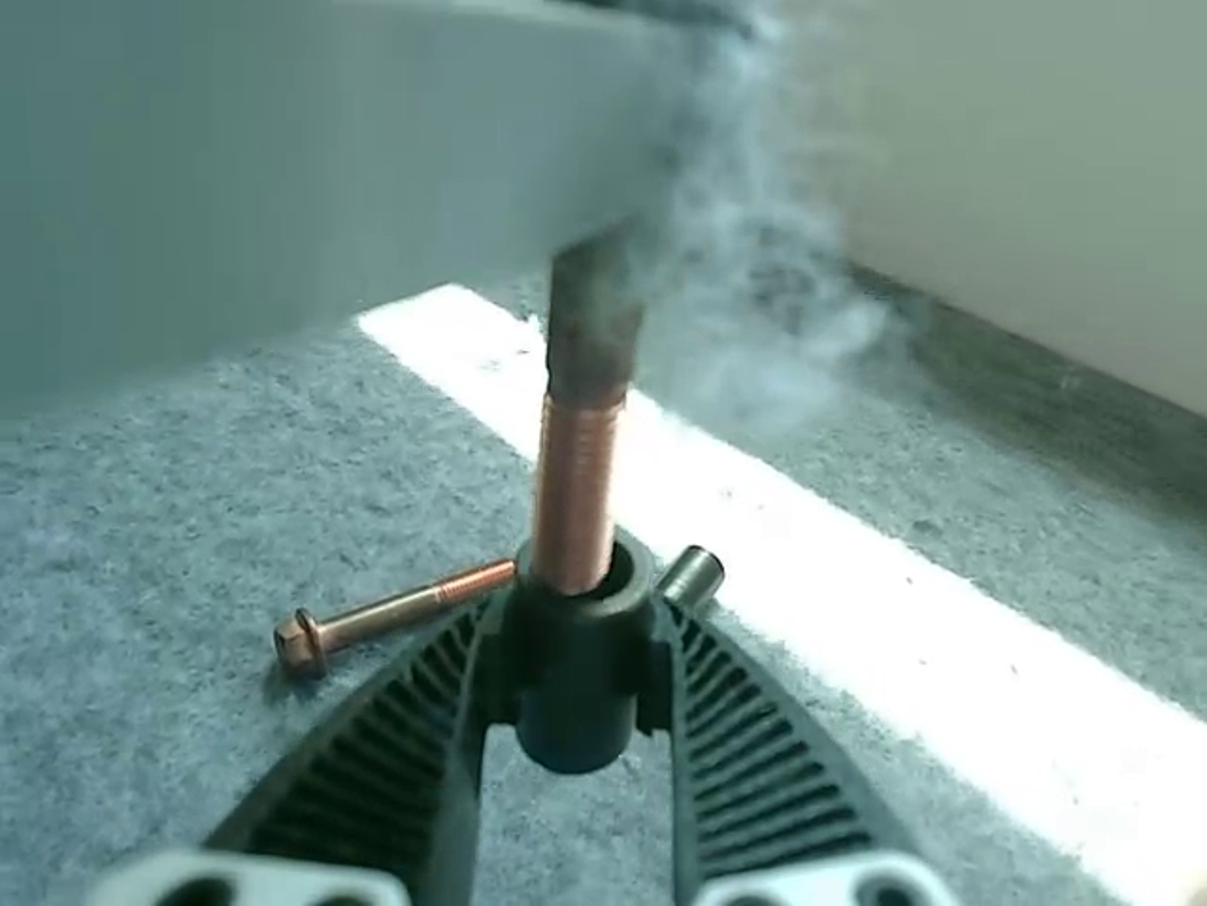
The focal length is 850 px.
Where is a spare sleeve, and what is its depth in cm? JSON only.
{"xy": [691, 572], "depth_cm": 27.1}
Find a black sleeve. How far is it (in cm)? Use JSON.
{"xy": [572, 661], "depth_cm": 11.5}
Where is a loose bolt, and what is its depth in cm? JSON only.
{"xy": [387, 614], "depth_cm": 25.2}
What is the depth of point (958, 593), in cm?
29.9
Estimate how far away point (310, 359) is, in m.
0.356
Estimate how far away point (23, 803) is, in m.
0.207
